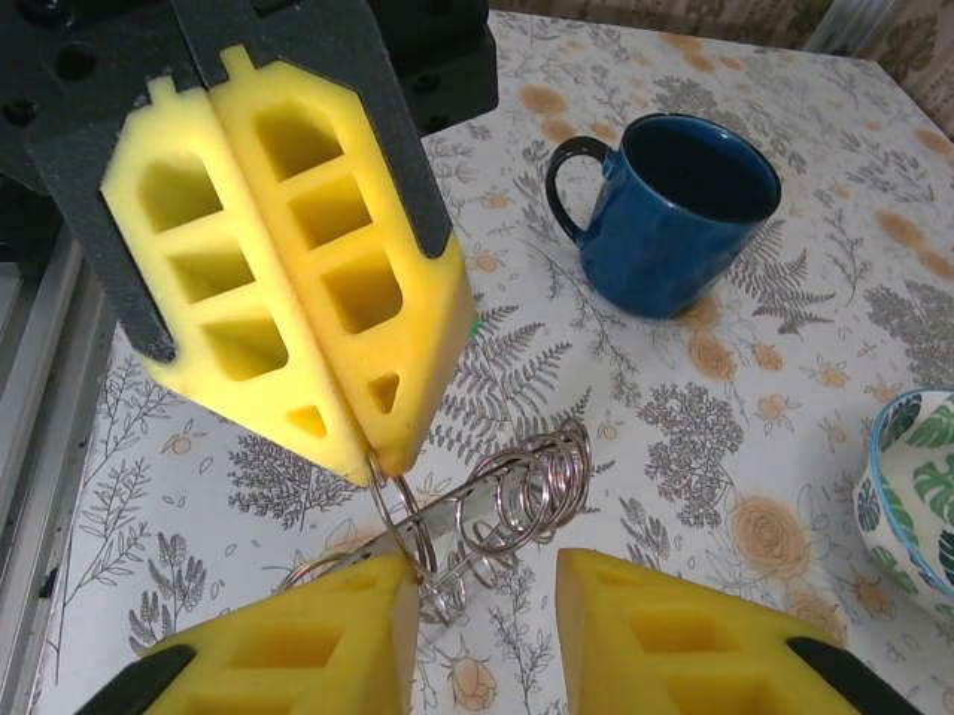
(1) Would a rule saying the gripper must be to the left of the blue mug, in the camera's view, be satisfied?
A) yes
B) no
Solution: A
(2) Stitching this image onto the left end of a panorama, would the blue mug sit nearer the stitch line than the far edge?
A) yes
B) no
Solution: A
